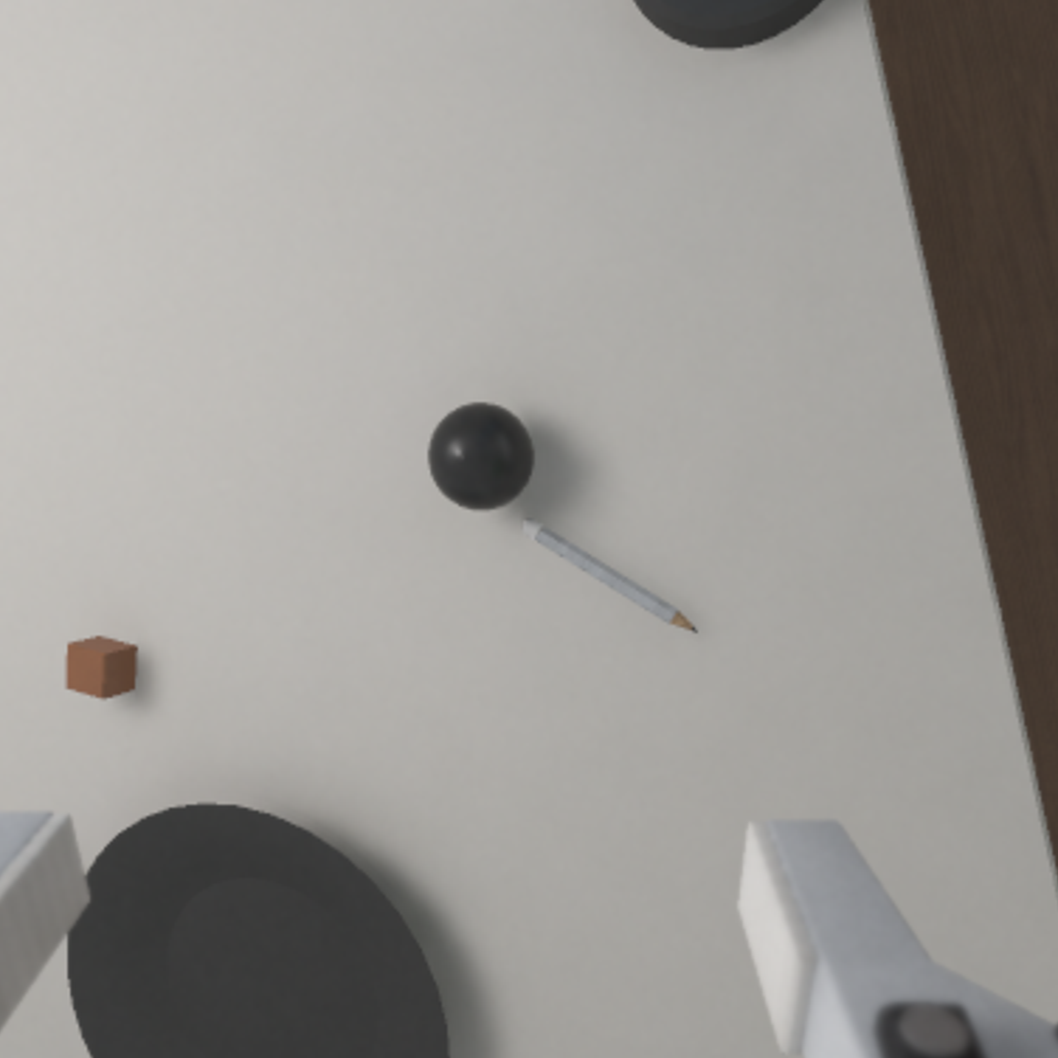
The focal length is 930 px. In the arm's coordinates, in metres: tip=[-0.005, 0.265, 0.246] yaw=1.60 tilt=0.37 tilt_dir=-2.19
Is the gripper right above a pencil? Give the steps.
Pencil: pixel (606, 575)
Going straight down, the gripper lands at: (718, 574)
Error right in the image ≈ -0.045 m
Error up in the image ≈ -0.002 m
Image right, in the arm's axes = (cos(yaw), sin(yaw)) = (cos(1.60), sin(1.60)) = (-0.029, 1.000)
Image up, in the arm's axes = (-sin(yaw), cos(yaw)) = (-1.000, -0.029)
Move = error right × image right + error up × image up = -0.045 × (-0.029, 1.000) + (-0.002) × (-1.000, -0.029) = (0.003, -0.045) m
New position = tip + move = (-0.005, 0.265) + (0.003, -0.045) = (-0.002, 0.220) m
Length of the move = √(0.003² + (-0.045)²) = 0.045 m
Lined up (within 0.02 m)? 0.045 ≥ 0.02, so no
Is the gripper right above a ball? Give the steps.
Ball: pixel (482, 457)
Going straight down, the gripper lands at: (718, 574)
Error right in the image ≈ -0.086 m
Error up in the image ≈ 0.046 m
Image right, in the arm's axes = (cos(yaw), sin(yaw)) = (cos(1.60), sin(1.60)) = (-0.029, 1.000)
Image up, in the arm's axes = (-sin(yaw), cos(yaw)) = (-1.000, -0.029)
Move = error right × image right + error up × image up = -0.086 × (-0.029, 1.000) + 0.046 × (-1.000, -0.029) = (-0.044, -0.087) m
New position = tip + move = (-0.005, 0.265) + (-0.044, -0.087) = (-0.049, 0.178) m
Length of the move = √((-0.044)² + (-0.087)²) = 0.097 m
Lined up (within 0.02 m)? 0.097 ≥ 0.02, so no
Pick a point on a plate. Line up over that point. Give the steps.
Plate: pixel (260, 1008)
Going straight down, the gripper lands at: (718, 574)
Error right in the image ≈ -0.226 m
Error up in the image ≈ -0.237 m
Image right, in the arm's axes = (cos(yaw), sin(yaw)) = (cos(1.60), sin(1.60)) = (-0.029, 1.000)
Image up, in the arm's axes = (-sin(yaw), cos(yaw)) = (-1.000, -0.029)
Move = error right × image right + error up × image up = -0.226 × (-0.029, 1.000) + (-0.237) × (-1.000, -0.029) = (0.244, -0.219) m
New position = tip + move = (-0.005, 0.265) + (0.244, -0.219) = (0.239, 0.046) m
Length of the move = √(0.244² + (-0.219)²) = 0.328 m
Lined up to begin with (within 0.02 m)? 0.328 ≥ 0.02, so no
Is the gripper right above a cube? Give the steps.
Cube: pixel (99, 668)
Going straight down, the gripper lands at: (718, 574)
Error right in the image ≈ -0.293 m
Error up in the image ≈ -0.054 m
Image right, in the arm's axes = (cos(yaw), sin(yaw)) = (cos(1.60), sin(1.60)) = (-0.029, 1.000)
Image up, in the arm's axes = (-sin(yaw), cos(yaw)) = (-1.000, -0.029)
Move = error right × image right + error up × image up = -0.293 × (-0.029, 1.000) + (-0.054) × (-1.000, -0.029) = (0.062, -0.291) m
New position = tip + move = (-0.005, 0.265) + (0.062, -0.291) = (0.057, -0.026) m
Length of the move = √(0.062² + (-0.291)²) = 0.298 m
Lined up (within 0.02 m)? 0.298 ≥ 0.02, so no
